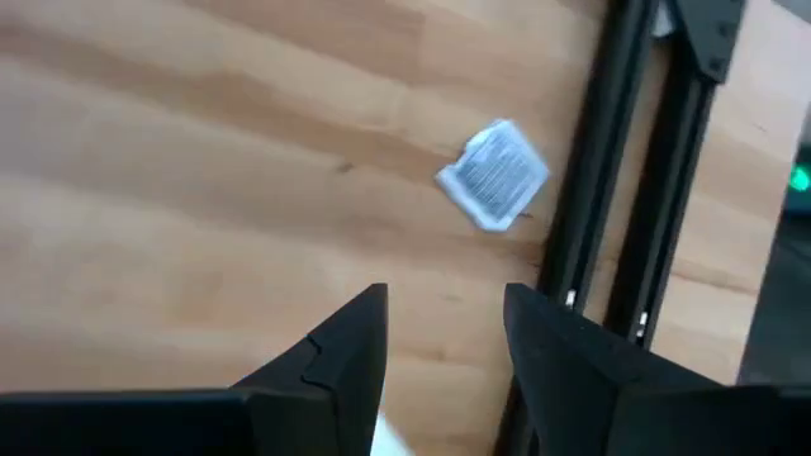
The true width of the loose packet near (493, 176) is 0.055 m.
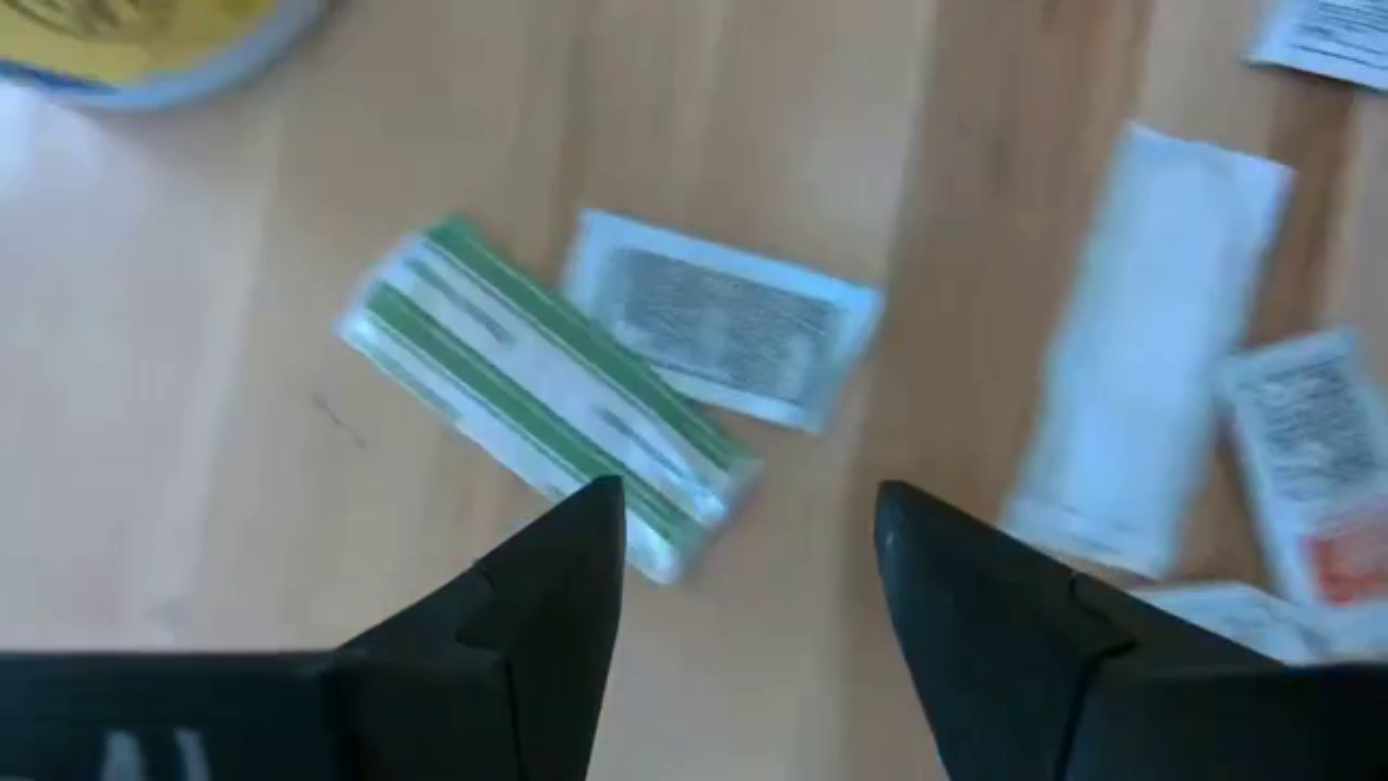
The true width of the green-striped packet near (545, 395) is 0.034 m.
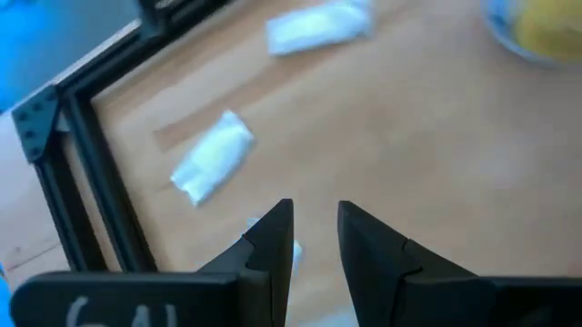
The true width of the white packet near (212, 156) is 0.044 m.
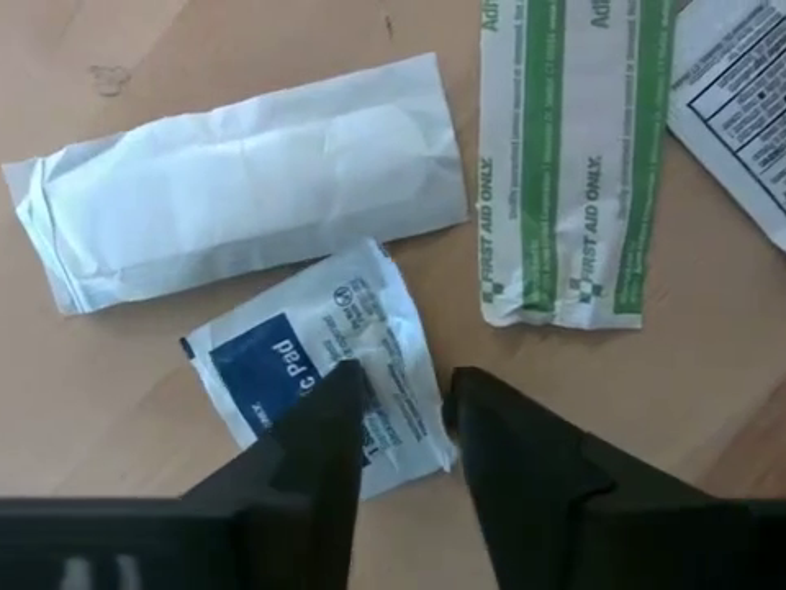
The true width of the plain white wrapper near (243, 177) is 0.032 m.
